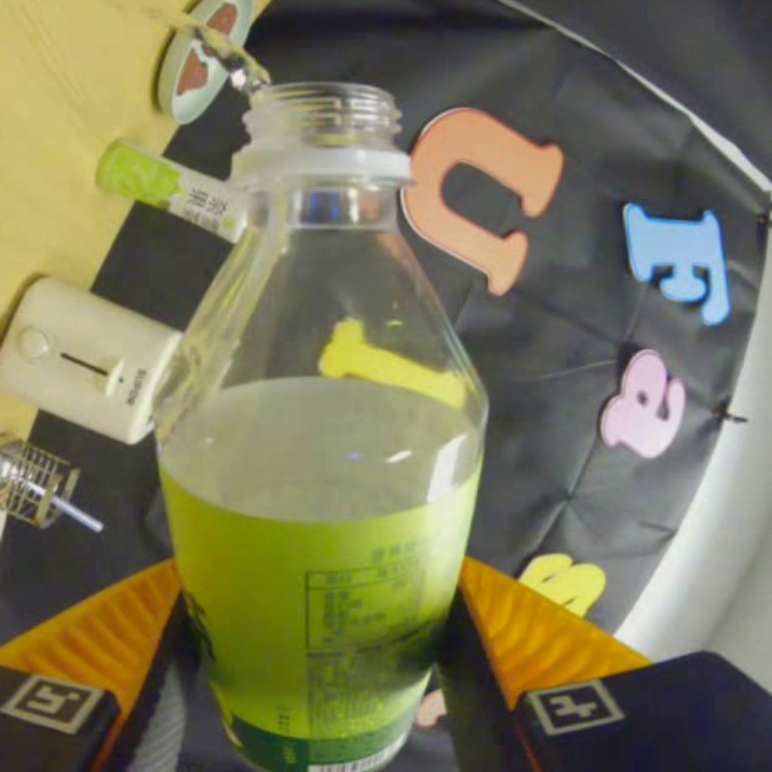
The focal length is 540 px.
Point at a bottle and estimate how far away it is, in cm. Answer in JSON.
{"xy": [322, 406], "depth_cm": 8.8}
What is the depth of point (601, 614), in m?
1.009
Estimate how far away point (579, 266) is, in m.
0.922
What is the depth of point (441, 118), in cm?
83.4
